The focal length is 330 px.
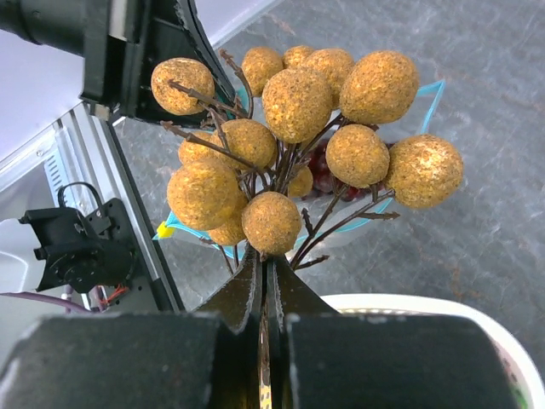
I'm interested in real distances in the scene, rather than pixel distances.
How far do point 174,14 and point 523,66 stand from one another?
41.3 cm

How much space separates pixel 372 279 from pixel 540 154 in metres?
0.229

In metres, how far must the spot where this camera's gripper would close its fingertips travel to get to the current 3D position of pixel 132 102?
0.128

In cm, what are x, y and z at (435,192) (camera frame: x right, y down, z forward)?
(5.4, -0.4, 10.9)

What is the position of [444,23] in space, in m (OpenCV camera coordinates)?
(0.226, -0.237, 0.430)

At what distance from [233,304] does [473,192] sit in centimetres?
37.8

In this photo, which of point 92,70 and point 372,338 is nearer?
point 372,338

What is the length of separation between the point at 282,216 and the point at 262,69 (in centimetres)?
7.4

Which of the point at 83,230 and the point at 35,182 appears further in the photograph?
the point at 35,182

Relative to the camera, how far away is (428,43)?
0.430 meters

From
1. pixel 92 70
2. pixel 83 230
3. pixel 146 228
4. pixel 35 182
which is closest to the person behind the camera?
pixel 92 70

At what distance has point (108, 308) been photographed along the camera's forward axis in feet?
1.529

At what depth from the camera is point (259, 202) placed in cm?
11.1

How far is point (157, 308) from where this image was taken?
442mm

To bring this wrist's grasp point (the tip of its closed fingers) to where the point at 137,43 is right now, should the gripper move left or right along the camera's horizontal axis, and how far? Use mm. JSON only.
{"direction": "left", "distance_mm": 71}

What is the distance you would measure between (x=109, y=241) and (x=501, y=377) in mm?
479

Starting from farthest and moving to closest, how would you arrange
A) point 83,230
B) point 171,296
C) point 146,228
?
point 146,228 → point 171,296 → point 83,230

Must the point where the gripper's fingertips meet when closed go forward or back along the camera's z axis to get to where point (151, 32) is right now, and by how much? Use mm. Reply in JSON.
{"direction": "forward", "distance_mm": 33}

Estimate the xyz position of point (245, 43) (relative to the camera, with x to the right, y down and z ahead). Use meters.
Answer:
(-0.040, -0.253, 0.518)

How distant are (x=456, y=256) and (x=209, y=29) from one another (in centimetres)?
50.2

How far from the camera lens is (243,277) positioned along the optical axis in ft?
0.334

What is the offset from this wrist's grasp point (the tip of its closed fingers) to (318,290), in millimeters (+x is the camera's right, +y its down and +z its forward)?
(59, 80, 248)

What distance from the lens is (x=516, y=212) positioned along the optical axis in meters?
0.356

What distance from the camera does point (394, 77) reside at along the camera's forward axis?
0.342ft

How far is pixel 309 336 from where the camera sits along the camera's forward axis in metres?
0.032

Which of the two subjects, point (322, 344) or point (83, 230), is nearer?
point (322, 344)

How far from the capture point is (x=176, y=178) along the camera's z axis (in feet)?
0.333
